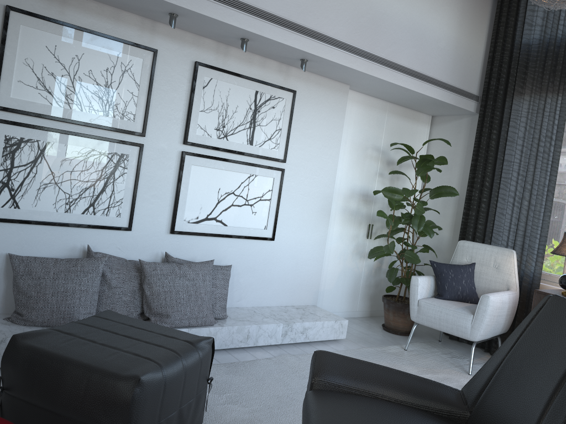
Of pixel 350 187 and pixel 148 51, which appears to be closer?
pixel 148 51

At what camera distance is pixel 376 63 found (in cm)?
342

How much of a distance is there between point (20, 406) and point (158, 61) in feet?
6.48

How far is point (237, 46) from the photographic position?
317 centimetres

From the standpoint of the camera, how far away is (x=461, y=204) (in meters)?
4.22

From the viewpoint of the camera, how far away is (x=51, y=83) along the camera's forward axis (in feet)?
8.49

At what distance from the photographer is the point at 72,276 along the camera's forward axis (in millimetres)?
2543

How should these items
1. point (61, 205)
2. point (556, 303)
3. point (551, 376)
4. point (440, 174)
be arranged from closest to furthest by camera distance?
1. point (551, 376)
2. point (556, 303)
3. point (61, 205)
4. point (440, 174)

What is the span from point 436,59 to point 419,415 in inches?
115

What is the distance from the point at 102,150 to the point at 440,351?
272 centimetres

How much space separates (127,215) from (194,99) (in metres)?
0.82

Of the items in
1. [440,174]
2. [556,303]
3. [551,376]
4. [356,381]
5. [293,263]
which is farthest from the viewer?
[440,174]

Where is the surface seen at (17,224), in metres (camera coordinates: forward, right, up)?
(2.57, -1.39, -0.17)

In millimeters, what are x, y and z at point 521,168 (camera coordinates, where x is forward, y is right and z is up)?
(3659, 1782, 182)

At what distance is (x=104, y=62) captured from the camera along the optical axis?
2.73m

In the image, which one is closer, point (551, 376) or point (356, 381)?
point (551, 376)

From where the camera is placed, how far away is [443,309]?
10.9ft

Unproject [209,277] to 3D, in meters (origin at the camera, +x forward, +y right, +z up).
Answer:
(2.97, -0.44, -0.52)

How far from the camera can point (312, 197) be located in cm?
371

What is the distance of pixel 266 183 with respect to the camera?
11.3ft

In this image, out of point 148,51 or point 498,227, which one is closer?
point 148,51

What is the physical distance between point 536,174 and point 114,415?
329cm

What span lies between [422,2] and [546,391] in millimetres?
3054
